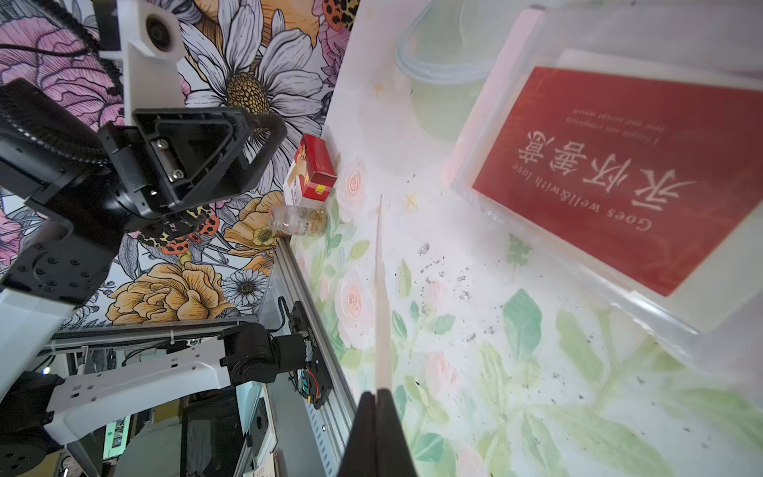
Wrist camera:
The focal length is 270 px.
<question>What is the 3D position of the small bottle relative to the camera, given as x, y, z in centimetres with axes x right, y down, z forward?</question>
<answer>(-14.5, -4.7, 45.8)</answer>
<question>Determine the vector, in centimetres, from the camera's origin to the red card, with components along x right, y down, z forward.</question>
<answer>(14.9, -4.9, 15.8)</answer>
